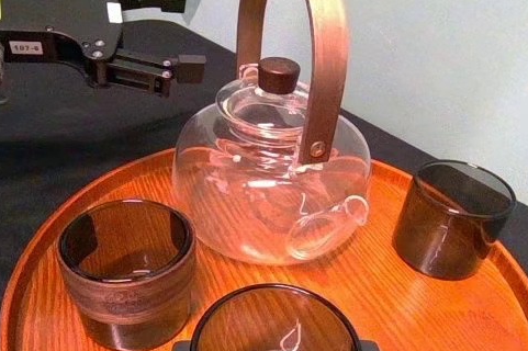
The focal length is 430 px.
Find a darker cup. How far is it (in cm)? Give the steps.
Location: (438, 251)
Edges: (420, 270), (477, 167)
Span in the image = sqrt((477 - 420)^2 + (270 - 167)^2) = 118 px
Physical span ≈ 8.3 cm
Depth = focal length * physical span / span in the image = 430 * 8.3 / 118 = 30.2 cm
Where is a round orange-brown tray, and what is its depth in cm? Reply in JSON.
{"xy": [472, 339], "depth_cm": 26.1}
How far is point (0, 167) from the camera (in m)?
0.380
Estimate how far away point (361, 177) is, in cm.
28.9
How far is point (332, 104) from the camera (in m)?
0.226
